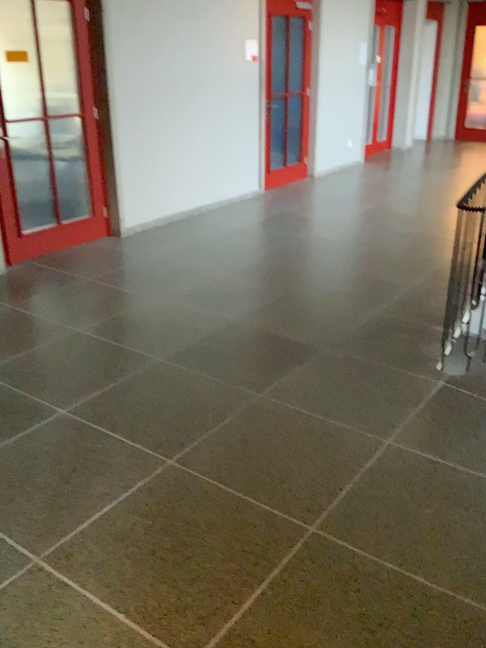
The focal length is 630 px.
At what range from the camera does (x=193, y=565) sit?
7.12 feet

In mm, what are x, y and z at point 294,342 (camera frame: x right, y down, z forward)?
(309, 106, 3777)

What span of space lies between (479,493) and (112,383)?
1.83 meters

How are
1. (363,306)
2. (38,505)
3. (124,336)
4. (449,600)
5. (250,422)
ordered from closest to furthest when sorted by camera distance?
(449,600)
(38,505)
(250,422)
(124,336)
(363,306)

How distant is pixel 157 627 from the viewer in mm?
1945

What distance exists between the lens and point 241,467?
105 inches

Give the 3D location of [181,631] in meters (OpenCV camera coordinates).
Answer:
(-0.18, 0.92, 1.94)

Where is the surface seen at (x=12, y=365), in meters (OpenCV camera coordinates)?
(-1.26, 0.23, 3.48)

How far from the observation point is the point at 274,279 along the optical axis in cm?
477

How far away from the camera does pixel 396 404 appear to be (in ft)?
10.3

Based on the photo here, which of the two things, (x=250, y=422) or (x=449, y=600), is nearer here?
(x=449, y=600)

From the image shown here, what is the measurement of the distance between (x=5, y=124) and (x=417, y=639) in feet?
14.4

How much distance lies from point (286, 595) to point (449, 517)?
726 mm

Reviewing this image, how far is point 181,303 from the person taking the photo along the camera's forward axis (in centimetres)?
433

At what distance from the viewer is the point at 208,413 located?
3.07 metres

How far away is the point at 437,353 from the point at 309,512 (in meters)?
1.56

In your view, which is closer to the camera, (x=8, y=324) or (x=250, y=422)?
(x=250, y=422)

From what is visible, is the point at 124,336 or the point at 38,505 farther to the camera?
the point at 124,336

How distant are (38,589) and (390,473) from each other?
140 cm

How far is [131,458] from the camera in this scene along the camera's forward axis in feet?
8.96

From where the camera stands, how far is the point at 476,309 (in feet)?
11.3

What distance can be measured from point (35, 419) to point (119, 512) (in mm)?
820

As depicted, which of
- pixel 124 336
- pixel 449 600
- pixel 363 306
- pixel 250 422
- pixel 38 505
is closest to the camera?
pixel 449 600
